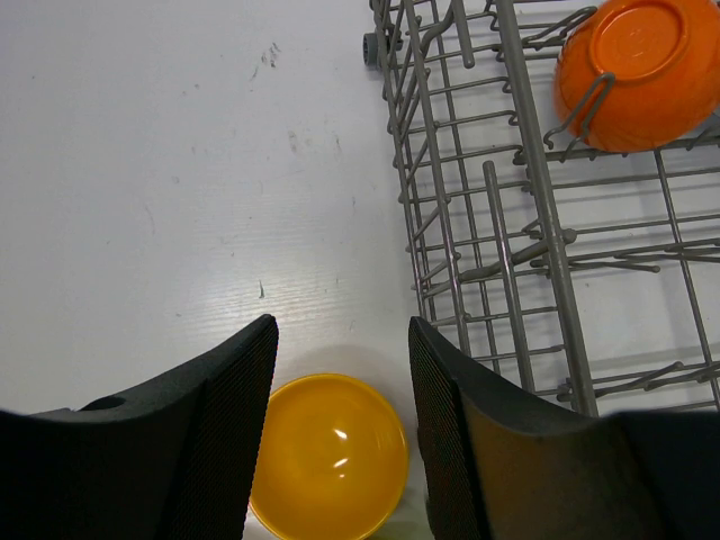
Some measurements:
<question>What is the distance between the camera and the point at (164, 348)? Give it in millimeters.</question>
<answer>347mm</answer>
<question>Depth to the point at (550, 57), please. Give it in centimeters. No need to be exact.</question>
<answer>39cm</answer>
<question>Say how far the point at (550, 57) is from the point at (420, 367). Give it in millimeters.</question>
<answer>380mm</answer>
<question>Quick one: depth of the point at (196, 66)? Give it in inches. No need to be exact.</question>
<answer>15in</answer>
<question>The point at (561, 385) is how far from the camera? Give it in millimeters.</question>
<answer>349mm</answer>
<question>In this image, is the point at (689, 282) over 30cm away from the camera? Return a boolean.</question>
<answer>True</answer>
